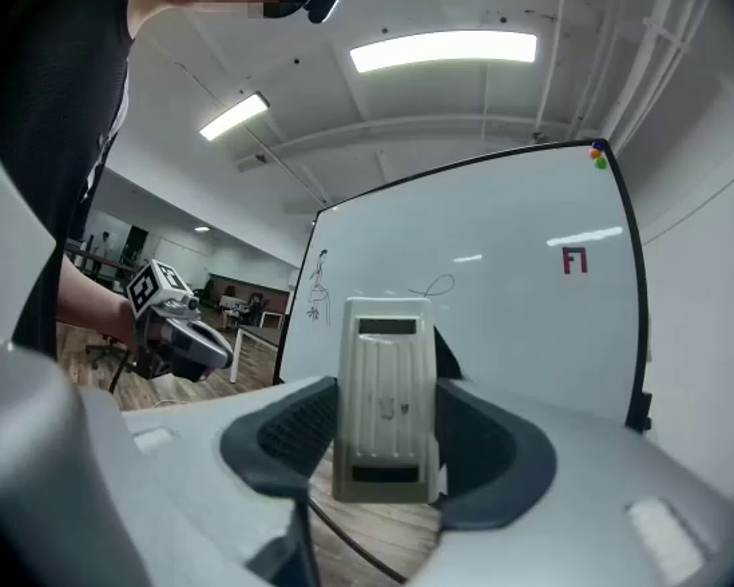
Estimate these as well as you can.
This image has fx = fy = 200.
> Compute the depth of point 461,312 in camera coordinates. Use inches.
About 17.2 inches
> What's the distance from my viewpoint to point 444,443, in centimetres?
About 7.8 centimetres
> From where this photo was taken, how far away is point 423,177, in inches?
About 24.2 inches
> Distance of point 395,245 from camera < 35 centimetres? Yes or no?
No
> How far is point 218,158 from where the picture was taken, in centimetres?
About 286.0 centimetres
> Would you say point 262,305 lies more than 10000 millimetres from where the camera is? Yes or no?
No
